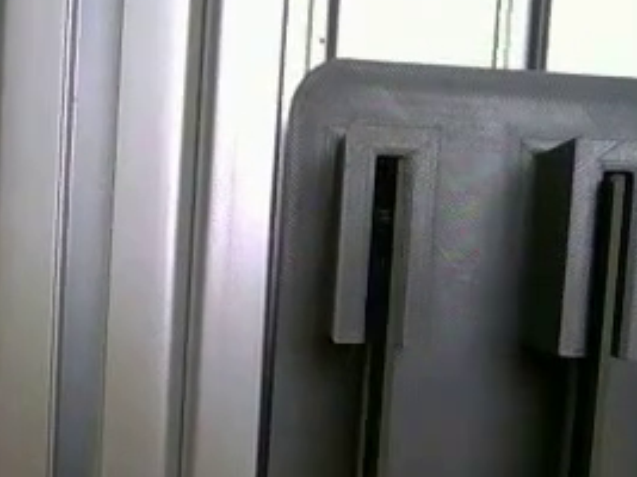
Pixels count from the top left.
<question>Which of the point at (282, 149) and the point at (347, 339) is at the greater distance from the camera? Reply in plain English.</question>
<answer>That's the point at (282, 149).</answer>
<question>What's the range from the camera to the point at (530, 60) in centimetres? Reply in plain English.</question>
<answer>18.5 cm or so.</answer>
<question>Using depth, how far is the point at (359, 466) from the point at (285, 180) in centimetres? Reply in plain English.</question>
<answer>About 5.5 cm.</answer>
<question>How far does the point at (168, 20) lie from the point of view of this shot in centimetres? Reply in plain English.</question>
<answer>Looks like 18.1 cm.</answer>
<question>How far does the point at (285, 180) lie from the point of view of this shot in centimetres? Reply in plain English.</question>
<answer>Approximately 17.7 cm.</answer>
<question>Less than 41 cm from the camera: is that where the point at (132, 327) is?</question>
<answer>Yes</answer>
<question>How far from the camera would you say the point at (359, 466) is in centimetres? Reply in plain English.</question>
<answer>16.9 cm or so.</answer>
